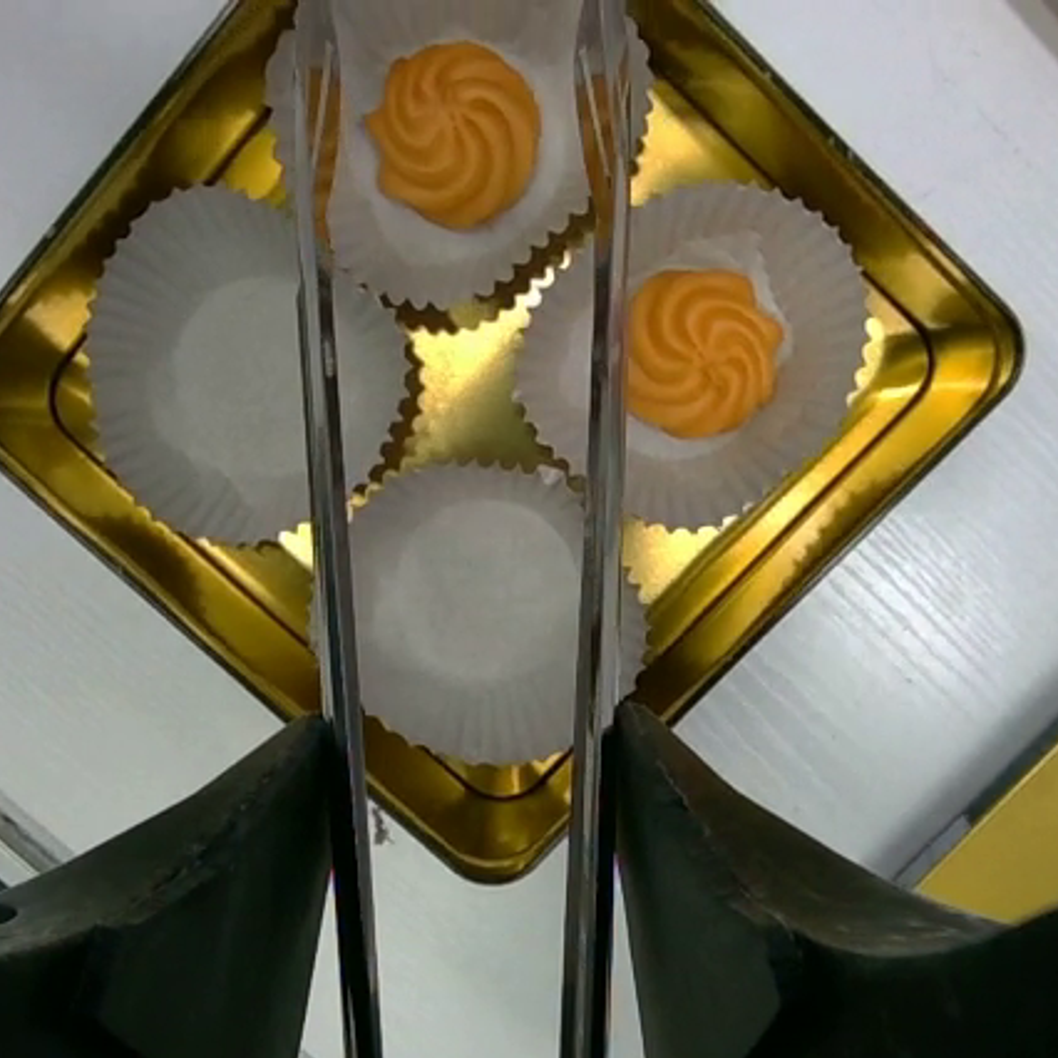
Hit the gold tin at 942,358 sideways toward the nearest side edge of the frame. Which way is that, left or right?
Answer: Right
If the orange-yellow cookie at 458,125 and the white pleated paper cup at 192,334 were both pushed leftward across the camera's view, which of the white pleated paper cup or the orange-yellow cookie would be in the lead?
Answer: The white pleated paper cup
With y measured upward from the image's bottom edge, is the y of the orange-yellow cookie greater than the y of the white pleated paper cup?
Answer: Yes
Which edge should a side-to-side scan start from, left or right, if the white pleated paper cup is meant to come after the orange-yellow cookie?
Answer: Right
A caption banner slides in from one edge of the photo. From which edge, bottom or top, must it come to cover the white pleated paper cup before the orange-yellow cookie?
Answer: Bottom
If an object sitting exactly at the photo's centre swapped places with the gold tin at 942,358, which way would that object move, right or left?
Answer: Right
